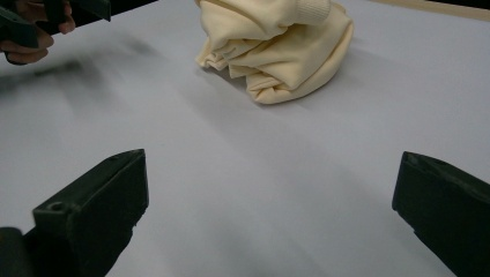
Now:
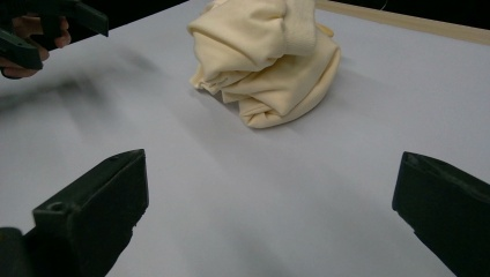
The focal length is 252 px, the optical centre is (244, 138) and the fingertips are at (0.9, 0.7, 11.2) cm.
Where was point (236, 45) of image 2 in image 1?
[245, 10]
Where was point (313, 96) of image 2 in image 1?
[324, 71]
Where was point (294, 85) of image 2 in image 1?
[305, 57]
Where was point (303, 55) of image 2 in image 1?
[315, 25]
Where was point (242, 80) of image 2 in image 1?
[250, 51]
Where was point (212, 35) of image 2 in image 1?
[219, 1]
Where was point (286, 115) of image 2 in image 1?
[295, 90]
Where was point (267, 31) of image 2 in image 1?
out of view
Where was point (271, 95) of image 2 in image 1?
[281, 67]
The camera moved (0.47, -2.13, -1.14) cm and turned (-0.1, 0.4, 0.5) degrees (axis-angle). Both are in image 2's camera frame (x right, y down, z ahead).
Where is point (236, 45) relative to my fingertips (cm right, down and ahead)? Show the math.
Match in image 1: (245, 10)
Lens distortion: small
With the camera's turn undone = (245, 10) rotated by (0.1, -0.4, -0.5) degrees = (242, 9)
Disparity in y = 9 - 45 = -36 px
Pixels from centre = 9 - 138 = -129 px
Depth = (focal length * move down - pixels from centre * move ahead) / disparity = (252 * (-2.13) - (-129) * (-1.14)) / (-36) = (-536.76 - 147.06) / (-36) = -683.82 / (-36) = 19.0 cm
Right of the camera = (x - centre x) * depth / focal length = (236 - 244) * 19.0 / 252 = -0.6 cm
Down from the camera = (y - centre y) * depth / focal length = (45 - 138) * 19.0 / 252 = -7.0 cm
From the fingertips = (right, down, depth) - fingertips = (-0.6, -7.0, 19.0) - (0.9, 0.7, 11.2) = (-1.5, -7.7, 7.8) cm
Between the fingers? no
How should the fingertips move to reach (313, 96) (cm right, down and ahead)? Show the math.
Match in image 1: (324, 71)
Lens distortion: small
With the camera's turn undone = (324, 71) rotated by (0.1, -0.4, -0.5) degrees = (322, 70)
Disparity in y = 70 - 96 = -26 px
Pixels from centre = 70 - 138 = -68 px
Depth = (focal length * move down - pixels from centre * move ahead) / disparity = (252 * (-2.13) - (-68) * (-1.14)) / (-26) = (-536.76 - 77.52) / (-26) = -614.28 / (-26) = 23.6 cm
Right of the camera = (x - centre x) * depth / focal length = (313 - 244) * 23.6 / 252 = 6.5 cm
Down from the camera = (y - centre y) * depth / focal length = (96 - 138) * 23.6 / 252 = -3.9 cm
From the fingertips = (right, down, depth) - fingertips = (6.5, -3.9, 23.6) - (0.9, 0.7, 11.2) = (5.6, -4.6, 12.4) cm
Between the fingers? no
